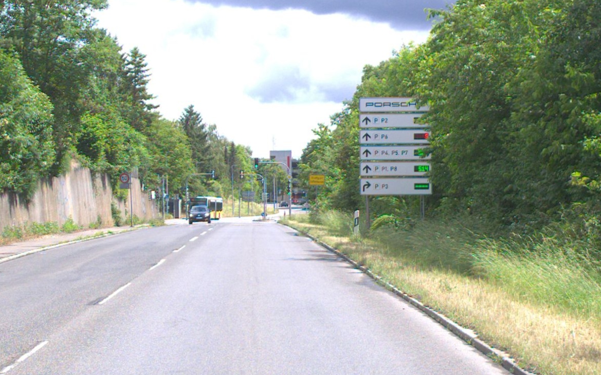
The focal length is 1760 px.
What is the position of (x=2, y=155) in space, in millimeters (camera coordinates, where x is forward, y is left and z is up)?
(56657, 9601, 1013)

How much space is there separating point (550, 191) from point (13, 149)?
81.1 ft

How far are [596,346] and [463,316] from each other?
15.7ft

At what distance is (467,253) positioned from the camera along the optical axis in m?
36.1

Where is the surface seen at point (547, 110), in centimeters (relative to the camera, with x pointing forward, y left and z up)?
(3546, -496, 153)

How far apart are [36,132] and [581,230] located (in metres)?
34.3

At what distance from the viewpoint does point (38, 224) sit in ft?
214

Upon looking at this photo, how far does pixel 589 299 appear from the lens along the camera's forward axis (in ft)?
76.5

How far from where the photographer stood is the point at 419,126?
200 ft

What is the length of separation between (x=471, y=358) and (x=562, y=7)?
69.3 feet

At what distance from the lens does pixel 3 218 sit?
56.8 meters

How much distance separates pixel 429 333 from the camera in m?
19.5

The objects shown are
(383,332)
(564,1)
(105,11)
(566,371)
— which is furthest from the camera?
(105,11)

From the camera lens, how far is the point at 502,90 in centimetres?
4222

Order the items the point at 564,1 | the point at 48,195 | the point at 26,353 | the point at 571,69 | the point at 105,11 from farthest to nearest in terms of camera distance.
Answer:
the point at 105,11 > the point at 48,195 > the point at 564,1 > the point at 571,69 > the point at 26,353

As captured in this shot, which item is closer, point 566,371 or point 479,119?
point 566,371

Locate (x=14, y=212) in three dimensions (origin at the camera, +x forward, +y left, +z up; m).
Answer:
(60.25, 9.80, -0.85)

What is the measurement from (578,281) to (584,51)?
10141 mm

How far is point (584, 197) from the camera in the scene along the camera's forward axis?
116 ft

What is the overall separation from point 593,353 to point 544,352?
2.12 feet

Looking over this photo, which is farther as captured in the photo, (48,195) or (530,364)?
(48,195)

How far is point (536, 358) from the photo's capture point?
50.2ft

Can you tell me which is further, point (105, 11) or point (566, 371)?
point (105, 11)
